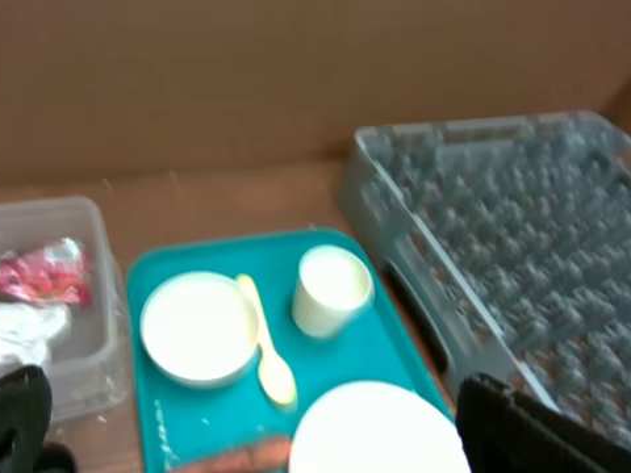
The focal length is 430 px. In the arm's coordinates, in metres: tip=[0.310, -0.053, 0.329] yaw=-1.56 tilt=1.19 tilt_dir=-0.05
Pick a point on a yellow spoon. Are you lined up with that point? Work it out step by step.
Yellow spoon: pixel (275, 372)
Where the gripper would land if lowered straight down: below the picture
Error right in the picture ≈ 0.072 m
Error up in the picture ≈ 0.153 m
Picture right, in the arm's axes = (cos(yaw), sin(yaw)) = (cos(-1.56), sin(-1.56)) = (0.011, -1.000)
Picture up, in the arm's axes = (-sin(yaw), cos(yaw)) = (1.000, 0.011)
Move = error right × picture right + error up × picture up = 0.072 × (0.011, -1.000) + 0.153 × (1.000, 0.011) = (0.154, -0.070) m
Goal = tip + move = (0.310, -0.053) + (0.154, -0.070) = (0.464, -0.123) m
Length of the move = √(0.154² + (-0.070)²) = 0.169 m
Lined up (within 0.02 m)? 0.169 ≥ 0.02, so no
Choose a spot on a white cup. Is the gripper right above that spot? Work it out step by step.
White cup: pixel (339, 273)
Where the gripper would land if lowered straight down: below the picture
Error right in the picture ≈ 0.135 m
Error up in the picture ≈ 0.244 m
Picture right, in the arm's axes = (cos(yaw), sin(yaw)) = (cos(-1.56), sin(-1.56)) = (0.011, -1.000)
Picture up, in the arm's axes = (-sin(yaw), cos(yaw)) = (1.000, 0.011)
Move = error right × picture right + error up × picture up = 0.135 × (0.011, -1.000) + 0.244 × (1.000, 0.011) = (0.245, -0.132) m
Goal = tip + move = (0.310, -0.053) + (0.245, -0.132) = (0.555, -0.185) m
Length of the move = √(0.245² + (-0.132)²) = 0.278 m
Lined up (within 0.02 m)? 0.278 ≥ 0.02, so no
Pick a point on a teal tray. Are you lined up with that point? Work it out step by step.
Teal tray: pixel (196, 422)
Where the gripper would land if lowered straight down: below the picture
Error right in the picture ≈ -0.004 m
Error up in the picture ≈ 0.103 m
Picture right, in the arm's axes = (cos(yaw), sin(yaw)) = (cos(-1.56), sin(-1.56)) = (0.011, -1.000)
Picture up, in the arm's axes = (-sin(yaw), cos(yaw)) = (1.000, 0.011)
Move = error right × picture right + error up × picture up = -0.004 × (0.011, -1.000) + 0.103 × (1.000, 0.011) = (0.103, 0.005) m
Goal = tip + move = (0.310, -0.053) + (0.103, 0.005) = (0.413, -0.048) m
Length of the move = √(0.103² + 0.005²) = 0.103 m
Lined up (within 0.02 m)? 0.103 ≥ 0.02, so no
